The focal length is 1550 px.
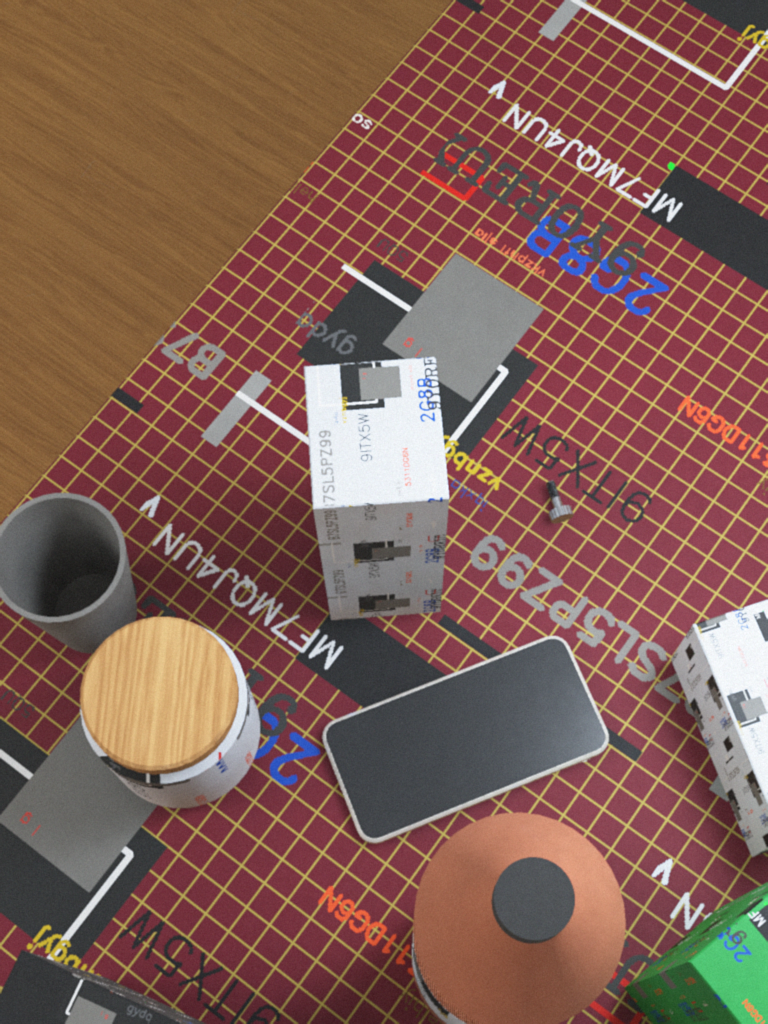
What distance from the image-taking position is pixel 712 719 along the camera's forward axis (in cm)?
87.1

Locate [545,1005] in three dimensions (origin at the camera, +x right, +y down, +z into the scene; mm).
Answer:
(65, 197, 619)

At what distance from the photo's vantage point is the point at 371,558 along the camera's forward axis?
82.7 cm

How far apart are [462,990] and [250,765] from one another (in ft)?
0.968

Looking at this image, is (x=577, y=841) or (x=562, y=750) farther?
(x=562, y=750)

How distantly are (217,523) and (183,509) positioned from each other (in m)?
0.023

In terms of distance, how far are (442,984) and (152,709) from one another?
24.4 cm

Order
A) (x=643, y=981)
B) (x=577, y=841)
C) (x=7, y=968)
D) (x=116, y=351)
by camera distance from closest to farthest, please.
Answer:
(x=577, y=841)
(x=643, y=981)
(x=7, y=968)
(x=116, y=351)

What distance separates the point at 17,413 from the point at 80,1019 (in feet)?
4.735

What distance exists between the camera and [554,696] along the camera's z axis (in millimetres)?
906

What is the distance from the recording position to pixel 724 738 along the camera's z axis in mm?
859

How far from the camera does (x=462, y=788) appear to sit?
888 mm

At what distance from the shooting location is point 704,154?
1040 millimetres

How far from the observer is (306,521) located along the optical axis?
3.130 ft

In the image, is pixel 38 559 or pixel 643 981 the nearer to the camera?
pixel 643 981

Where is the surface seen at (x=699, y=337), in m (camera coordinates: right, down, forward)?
(0.202, -0.112, 0.993)

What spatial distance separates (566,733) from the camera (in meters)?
0.898
